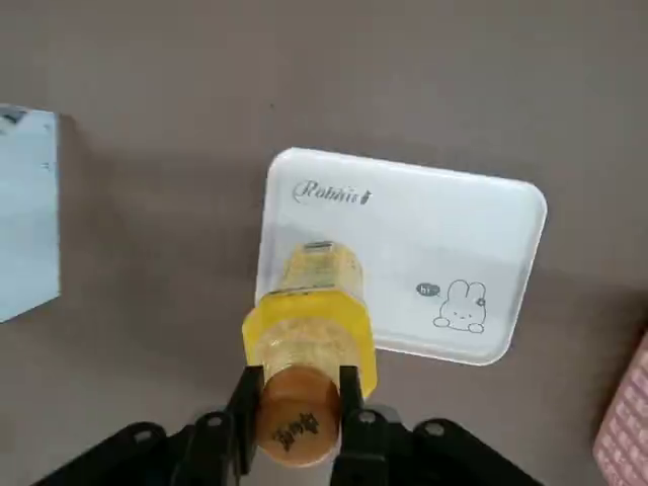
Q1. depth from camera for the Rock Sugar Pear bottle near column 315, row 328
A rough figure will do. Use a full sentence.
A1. The z-distance from the camera to the Rock Sugar Pear bottle near column 315, row 328 is 17 cm.

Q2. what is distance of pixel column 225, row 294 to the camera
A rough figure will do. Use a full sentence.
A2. In this image, the depth of pixel column 225, row 294 is roughly 49 cm.

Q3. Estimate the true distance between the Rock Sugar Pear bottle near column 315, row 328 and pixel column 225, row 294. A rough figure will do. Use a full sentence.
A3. From the Rock Sugar Pear bottle near column 315, row 328 to pixel column 225, row 294 it is 34 cm.

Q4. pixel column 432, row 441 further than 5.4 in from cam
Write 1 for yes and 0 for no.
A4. 0

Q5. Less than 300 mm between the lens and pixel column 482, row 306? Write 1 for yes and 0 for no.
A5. 0

